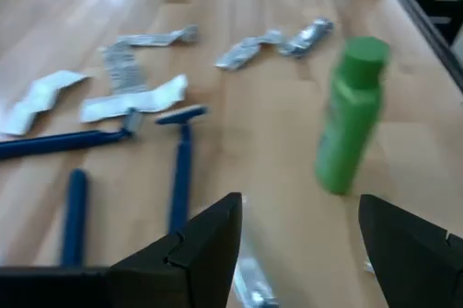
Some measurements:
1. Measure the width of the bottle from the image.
0.03m.
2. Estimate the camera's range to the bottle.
0.15m.
